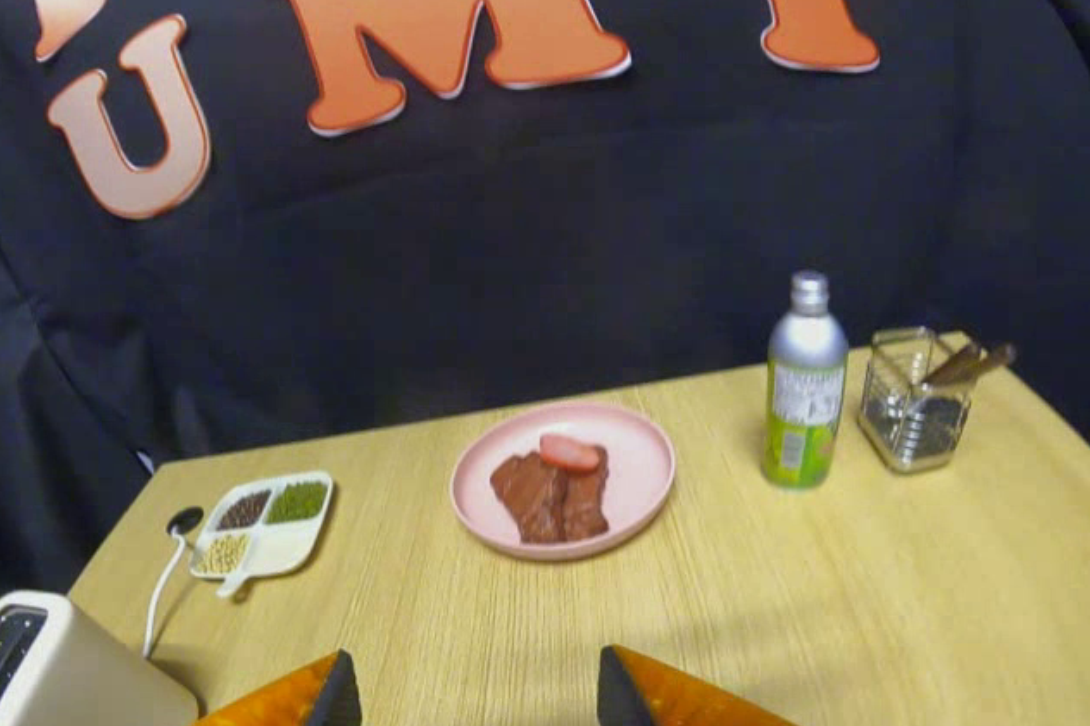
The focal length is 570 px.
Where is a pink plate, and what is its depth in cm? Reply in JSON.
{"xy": [599, 423], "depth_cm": 55.2}
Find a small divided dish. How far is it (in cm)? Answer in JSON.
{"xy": [254, 540], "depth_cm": 53.2}
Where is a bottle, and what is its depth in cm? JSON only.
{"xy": [806, 337], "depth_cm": 33.3}
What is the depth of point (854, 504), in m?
0.37
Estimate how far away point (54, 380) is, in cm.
82.3
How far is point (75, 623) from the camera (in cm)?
26.9
